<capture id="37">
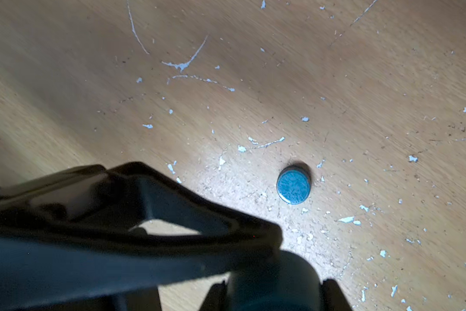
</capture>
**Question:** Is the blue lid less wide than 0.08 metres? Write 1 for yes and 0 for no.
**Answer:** 1

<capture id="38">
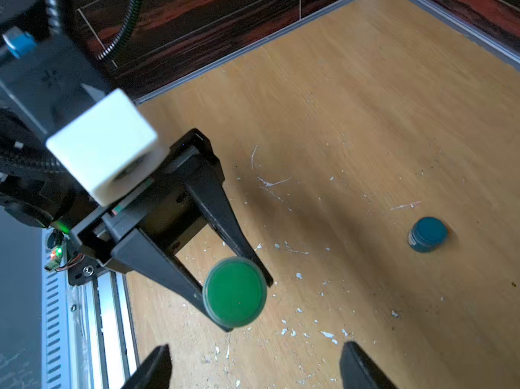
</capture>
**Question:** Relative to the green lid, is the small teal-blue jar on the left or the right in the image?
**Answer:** right

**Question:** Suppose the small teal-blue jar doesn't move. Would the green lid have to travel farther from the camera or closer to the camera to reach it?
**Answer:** farther

